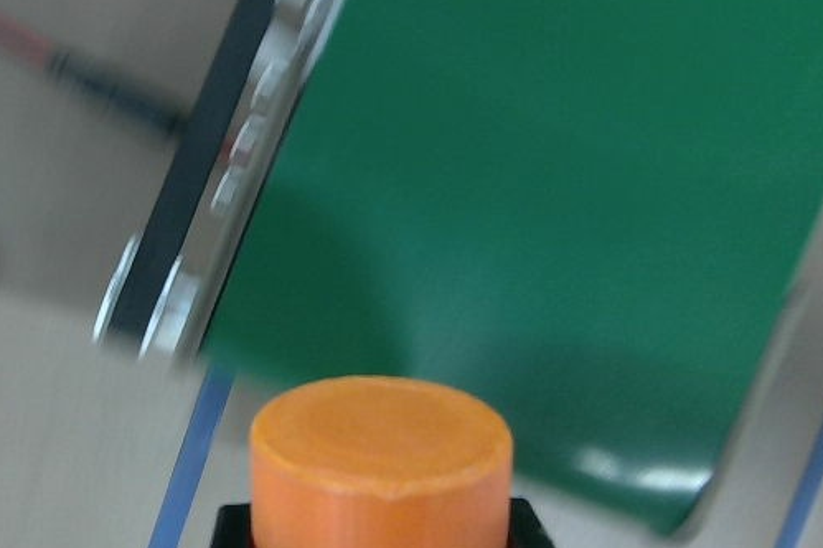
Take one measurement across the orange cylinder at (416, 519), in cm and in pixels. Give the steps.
Physical size: about 4.2 cm
Opposite edges: (253, 519), (507, 519)
Size in pixels = 507 - 253 = 254 px
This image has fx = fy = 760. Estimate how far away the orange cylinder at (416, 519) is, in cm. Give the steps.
Depth = focal length * physical size / size in pixels = 760 * 4.2 / 254 = 12.6 cm
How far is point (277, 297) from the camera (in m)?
0.200
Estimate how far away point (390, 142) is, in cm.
19.9
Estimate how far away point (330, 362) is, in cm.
20.3
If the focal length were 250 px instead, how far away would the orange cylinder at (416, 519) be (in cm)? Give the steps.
Depth = focal length * physical size / size in pixels = 250 * 4.2 / 254 = 4.1 cm
